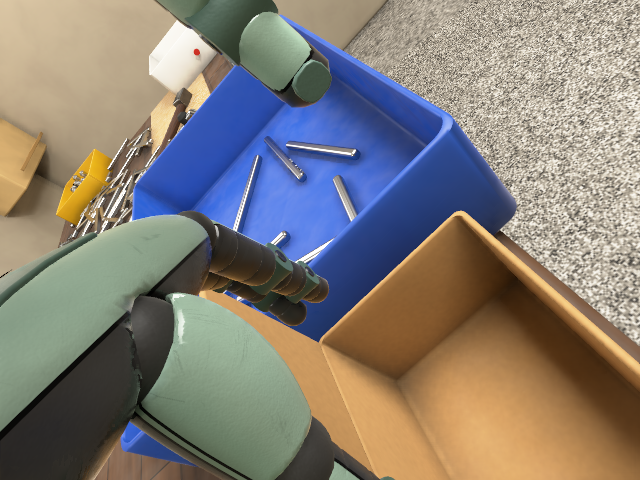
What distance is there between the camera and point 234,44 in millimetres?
89

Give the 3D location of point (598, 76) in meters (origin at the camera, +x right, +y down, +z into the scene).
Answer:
(0.837, -0.491, 1.334)

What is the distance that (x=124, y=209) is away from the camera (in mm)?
1349

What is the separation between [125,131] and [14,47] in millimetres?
606

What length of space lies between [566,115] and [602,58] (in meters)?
0.213

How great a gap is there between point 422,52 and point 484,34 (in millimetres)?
314

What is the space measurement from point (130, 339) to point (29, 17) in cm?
263.0

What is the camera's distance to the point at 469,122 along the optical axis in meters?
1.611

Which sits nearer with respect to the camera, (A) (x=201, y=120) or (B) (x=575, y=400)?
(B) (x=575, y=400)

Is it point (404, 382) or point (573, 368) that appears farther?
point (404, 382)

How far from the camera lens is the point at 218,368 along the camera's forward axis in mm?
75

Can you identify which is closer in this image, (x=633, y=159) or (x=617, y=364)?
(x=617, y=364)

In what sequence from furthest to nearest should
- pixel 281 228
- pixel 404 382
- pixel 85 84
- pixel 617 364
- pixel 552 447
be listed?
1. pixel 85 84
2. pixel 281 228
3. pixel 404 382
4. pixel 552 447
5. pixel 617 364

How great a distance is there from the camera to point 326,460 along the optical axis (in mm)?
87

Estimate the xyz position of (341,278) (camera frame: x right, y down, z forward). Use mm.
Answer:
(20, 36, 411)

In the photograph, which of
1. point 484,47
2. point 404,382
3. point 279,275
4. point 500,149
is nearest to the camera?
point 279,275

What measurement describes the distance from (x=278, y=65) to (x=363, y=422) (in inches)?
11.10

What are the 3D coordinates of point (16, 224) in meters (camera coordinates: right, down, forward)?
(-1.398, -0.071, 2.045)

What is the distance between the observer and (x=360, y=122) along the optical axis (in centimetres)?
70.4

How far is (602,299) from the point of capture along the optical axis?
1027mm

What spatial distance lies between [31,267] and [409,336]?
0.361 meters

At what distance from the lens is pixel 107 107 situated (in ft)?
7.833

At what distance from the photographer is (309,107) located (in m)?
0.855
